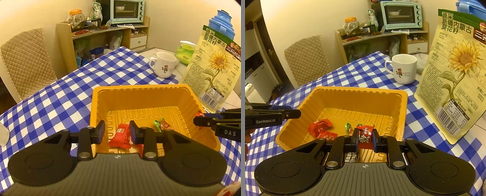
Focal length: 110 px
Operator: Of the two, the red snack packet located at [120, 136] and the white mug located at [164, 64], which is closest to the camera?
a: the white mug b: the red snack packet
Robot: b
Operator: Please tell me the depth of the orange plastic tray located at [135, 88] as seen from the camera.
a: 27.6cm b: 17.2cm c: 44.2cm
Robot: a
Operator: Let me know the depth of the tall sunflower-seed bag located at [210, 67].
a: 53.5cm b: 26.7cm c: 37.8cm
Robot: b
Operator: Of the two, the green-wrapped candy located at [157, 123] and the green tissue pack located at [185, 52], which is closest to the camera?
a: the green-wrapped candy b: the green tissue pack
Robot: a
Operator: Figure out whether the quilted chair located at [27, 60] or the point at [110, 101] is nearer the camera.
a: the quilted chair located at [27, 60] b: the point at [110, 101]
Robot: b
